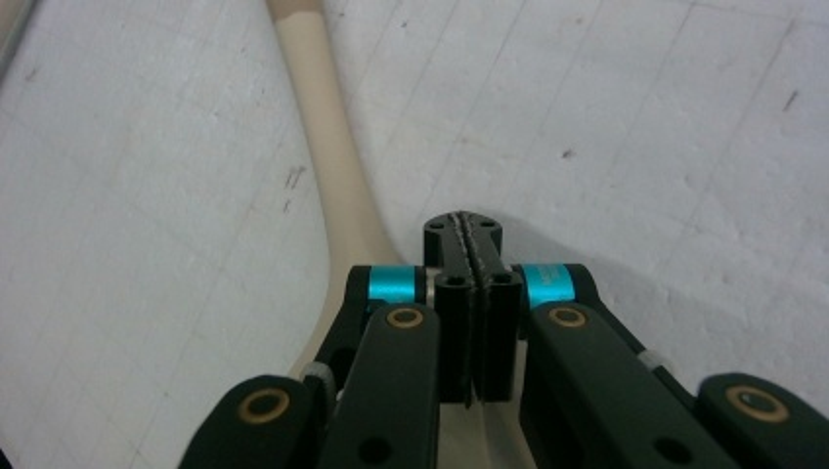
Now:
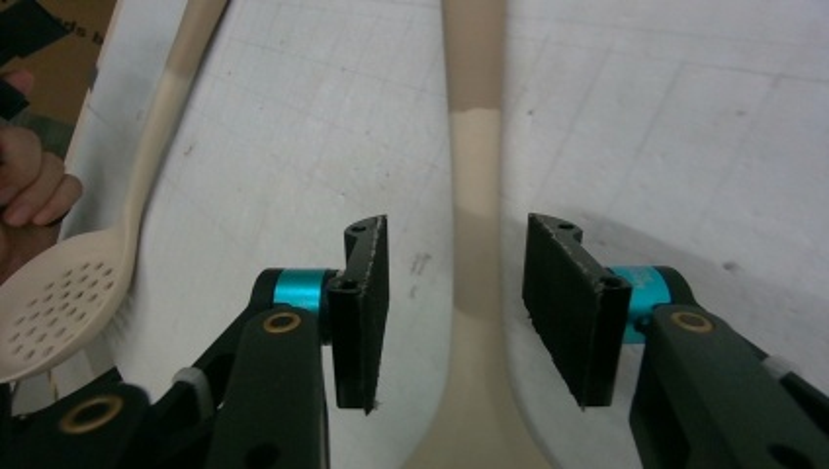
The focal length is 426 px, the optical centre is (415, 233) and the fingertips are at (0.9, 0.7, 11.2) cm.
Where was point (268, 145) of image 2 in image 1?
[132, 66]
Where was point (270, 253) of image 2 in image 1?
[132, 181]
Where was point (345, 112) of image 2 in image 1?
[219, 28]
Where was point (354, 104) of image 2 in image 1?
[230, 20]
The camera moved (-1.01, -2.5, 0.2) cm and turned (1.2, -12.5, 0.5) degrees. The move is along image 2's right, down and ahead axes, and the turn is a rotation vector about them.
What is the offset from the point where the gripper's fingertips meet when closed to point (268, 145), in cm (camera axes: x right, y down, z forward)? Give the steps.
Same point in image 1: (132, 66)
Lens distortion: small
Without the rotation = (132, 66) rotated by (-1.2, 12.5, -0.5) degrees = (251, 95)
Parallax in y = 95 − 145 = -50 px
Pixels from centre = 95 − 233 = -138 px
Depth = (focal length × move down − pixels from centre × move ahead) / parallax = (426 × (-2.5) − (-138) × 0.2) / (-50) = (-1065 − (-27.6)) / (-50) = -1037.4 / (-50) = 20.7 cm
Right of the camera = (x − centre x) × depth / focal length = (268 − 415) × 20.7 / 426 = -7.1 cm
Down from the camera = (y − centre y) × depth / focal length = (145 − 233) × 20.7 / 426 = -4.3 cm
Offset = (right, down, depth) − fingertips = (-7.1, -4.3, 20.7) − (0.9, 0.7, 11.2) = (-8.0, -5.0, 9.5) cm
Between the fingers? no
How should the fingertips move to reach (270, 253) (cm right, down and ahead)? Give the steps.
Same point in image 1: (132, 181)
Lens distortion: small
Without the rotation = (132, 181) rotated by (-1.2, 12.5, -0.5) degrees = (251, 197)
Parallax in y = 197 − 253 = -56 px
Pixels from centre = 197 − 233 = -36 px
Depth = (focal length × move down − pixels from centre × move ahead) / parallax = (426 × (-2.5) − (-36) × 0.2) / (-56) = (-1065 − (-7.2)) / (-56) = -1057.8 / (-56) = 18.9 cm
Right of the camera = (x − centre x) × depth / focal length = (270 − 415) × 18.9 / 426 = -6.4 cm
Down from the camera = (y − centre y) × depth / focal length = (253 − 233) × 18.9 / 426 = 0.9 cm
Offset = (right, down, depth) − fingertips = (-6.4, 0.9, 18.9) − (0.9, 0.7, 11.2) = (-7.3, 0.2, 7.7) cm
Between the fingers? no
